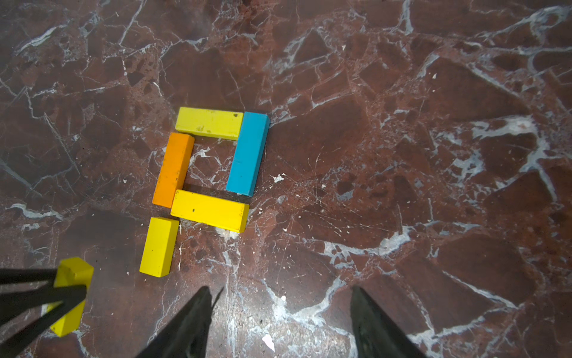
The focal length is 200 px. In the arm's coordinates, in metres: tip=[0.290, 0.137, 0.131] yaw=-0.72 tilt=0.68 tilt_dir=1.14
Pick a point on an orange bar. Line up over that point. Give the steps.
Orange bar: pixel (173, 171)
Going straight down, the gripper lands at: (306, 253)
Offset right in the picture ≈ -0.161 m
Offset up in the picture ≈ 0.086 m
Picture right, in the arm's axes = (cos(yaw), sin(yaw)) = (cos(-0.72), sin(-0.72)) = (0.752, -0.659)
Picture up, in the arm's axes = (-sin(yaw), cos(yaw)) = (0.659, 0.752)
Move = offset right × picture right + offset up × picture up = -0.161 × (0.752, -0.659) + 0.086 × (0.659, 0.752) = (-0.064, 0.171) m
Goal = tip + move = (0.290, 0.137) + (-0.064, 0.171) = (0.226, 0.308) m
Length of the move = √((-0.064)² + 0.171²) = 0.183 m
Already lined up (within 0.02 m)? 0.183 ≥ 0.02, so no
